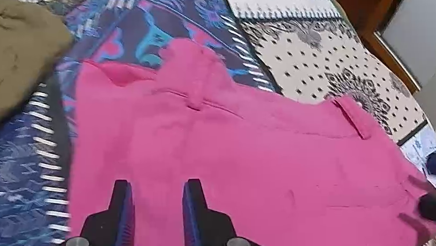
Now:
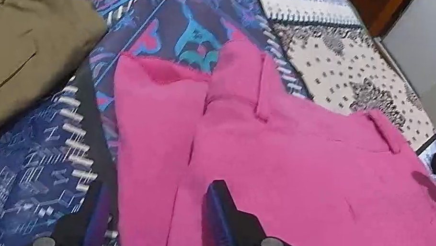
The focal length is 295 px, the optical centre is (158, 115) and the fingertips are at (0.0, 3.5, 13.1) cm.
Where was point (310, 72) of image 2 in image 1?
[280, 66]
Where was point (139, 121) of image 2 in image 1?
[97, 119]
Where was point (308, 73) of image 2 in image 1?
[277, 67]
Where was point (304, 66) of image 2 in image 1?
[273, 60]
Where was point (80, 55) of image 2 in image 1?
[50, 65]
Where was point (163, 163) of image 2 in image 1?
[119, 156]
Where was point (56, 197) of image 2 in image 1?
[24, 186]
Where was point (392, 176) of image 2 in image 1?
[360, 162]
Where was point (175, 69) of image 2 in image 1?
[132, 71]
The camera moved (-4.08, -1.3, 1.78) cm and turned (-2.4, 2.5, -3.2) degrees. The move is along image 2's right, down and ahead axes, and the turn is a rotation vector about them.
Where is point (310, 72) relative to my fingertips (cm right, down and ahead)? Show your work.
Match in image 1: (280, 66)
Lens distortion: too large to triangulate
Depth by eye: about 28.1 cm
Right of the camera: about 16.1 cm
Down from the camera: about -4.5 cm
From the fingertips = (right, down, depth) - fingertips = (16.1, -4.5, 28.1) - (0.0, 3.5, 13.1) = (16.1, -8.0, 15.0) cm
Between the fingers? no
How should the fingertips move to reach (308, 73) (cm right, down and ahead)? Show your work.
Match in image 1: (277, 67)
Lens distortion: too large to triangulate
Depth by eye: about 28.0 cm
Right of the camera: about 15.7 cm
Down from the camera: about -4.4 cm
From the fingertips = (right, down, depth) - fingertips = (15.7, -4.4, 28.0) - (0.0, 3.5, 13.1) = (15.7, -7.9, 14.9) cm
Between the fingers? no
